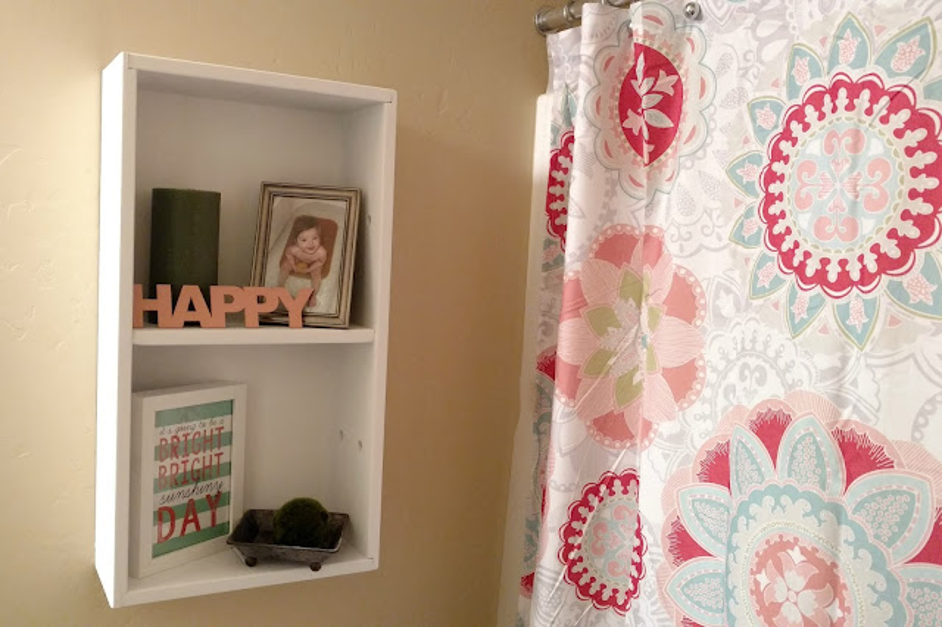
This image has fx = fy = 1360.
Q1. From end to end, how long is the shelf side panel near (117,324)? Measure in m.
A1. I'd put the shelf side panel near (117,324) at 0.65 m.

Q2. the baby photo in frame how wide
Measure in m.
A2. It's about 0.13 m across.

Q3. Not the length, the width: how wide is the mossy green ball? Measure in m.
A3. 0.07 m

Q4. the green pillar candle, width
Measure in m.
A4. It measures about 0.08 m.

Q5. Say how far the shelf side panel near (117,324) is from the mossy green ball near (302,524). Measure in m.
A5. Around 0.37 m.

